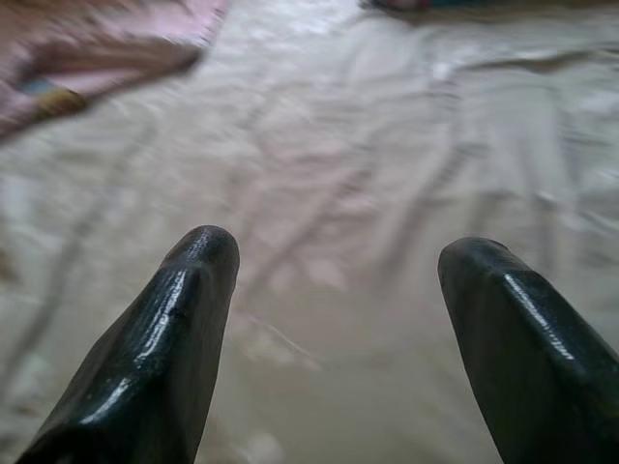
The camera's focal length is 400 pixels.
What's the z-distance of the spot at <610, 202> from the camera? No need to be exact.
That's 37 cm.
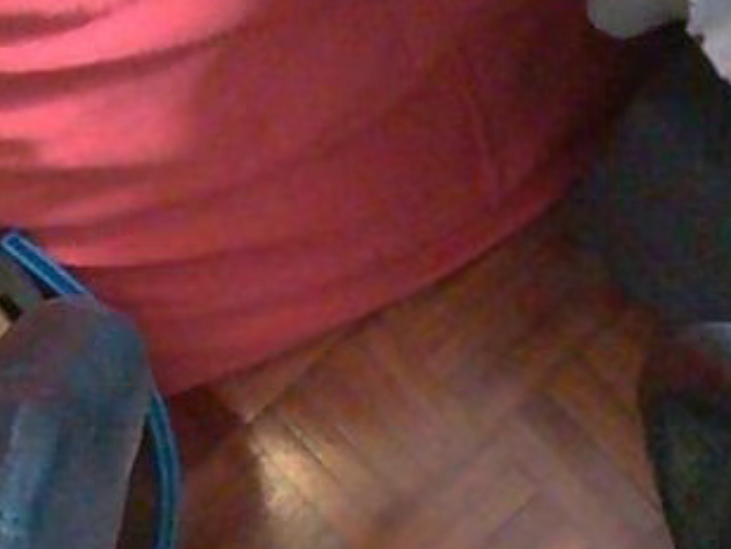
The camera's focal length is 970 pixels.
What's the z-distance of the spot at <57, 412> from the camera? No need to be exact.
That's 7 cm.
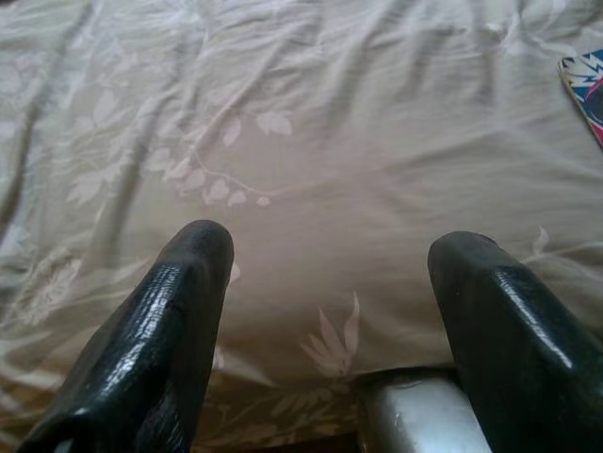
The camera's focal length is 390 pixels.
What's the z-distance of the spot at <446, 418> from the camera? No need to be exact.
That's 23 cm.
